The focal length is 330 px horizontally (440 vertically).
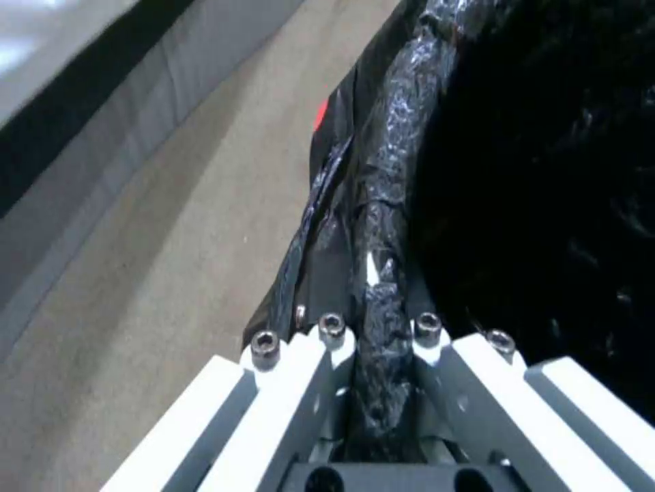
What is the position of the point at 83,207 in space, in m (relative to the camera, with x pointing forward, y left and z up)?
(0.546, 0.405, 0.048)

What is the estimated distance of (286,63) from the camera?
2.893 feet

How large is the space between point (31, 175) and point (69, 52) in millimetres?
116

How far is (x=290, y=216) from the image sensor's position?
0.632m

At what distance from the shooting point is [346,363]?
93 mm

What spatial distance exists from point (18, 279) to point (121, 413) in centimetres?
20.6

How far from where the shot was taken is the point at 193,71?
28.42 inches

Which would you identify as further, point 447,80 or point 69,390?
point 69,390

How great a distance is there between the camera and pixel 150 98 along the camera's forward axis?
639mm

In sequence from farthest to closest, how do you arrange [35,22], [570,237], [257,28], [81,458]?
[257,28] > [81,458] > [35,22] > [570,237]

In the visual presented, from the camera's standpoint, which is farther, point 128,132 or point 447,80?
point 128,132

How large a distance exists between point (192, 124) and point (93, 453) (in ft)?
1.699

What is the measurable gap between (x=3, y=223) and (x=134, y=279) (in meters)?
0.166

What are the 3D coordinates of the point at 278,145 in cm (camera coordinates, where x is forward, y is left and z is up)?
(72.6, 10.6, 16.3)

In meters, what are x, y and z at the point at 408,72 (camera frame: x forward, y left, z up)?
(0.116, -0.028, 0.046)

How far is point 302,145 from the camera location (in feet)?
2.379

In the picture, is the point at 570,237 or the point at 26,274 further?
the point at 26,274

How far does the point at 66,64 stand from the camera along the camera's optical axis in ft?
1.240

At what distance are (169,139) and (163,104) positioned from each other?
6.2cm

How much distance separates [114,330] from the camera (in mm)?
495

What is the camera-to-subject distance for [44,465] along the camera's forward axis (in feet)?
1.328

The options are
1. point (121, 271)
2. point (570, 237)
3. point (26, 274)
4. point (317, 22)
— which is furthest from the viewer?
point (317, 22)

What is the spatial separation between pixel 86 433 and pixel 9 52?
0.339m
